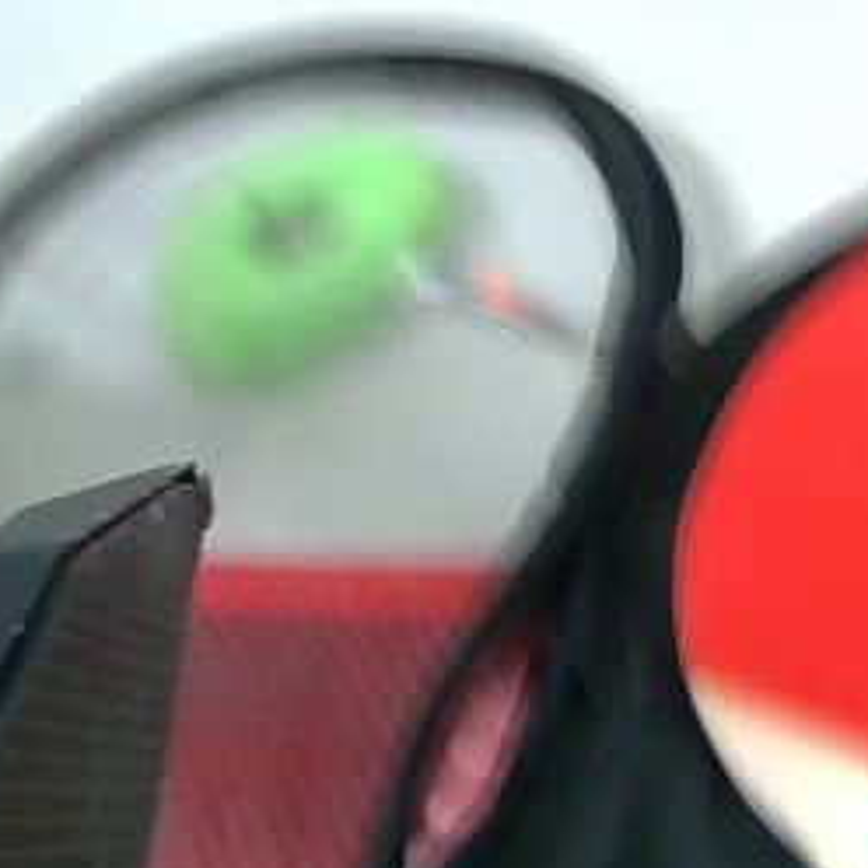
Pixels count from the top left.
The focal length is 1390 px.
Is the green charm more than 16 centimetres wide, edge to edge? Return a boolean.
Answer: false
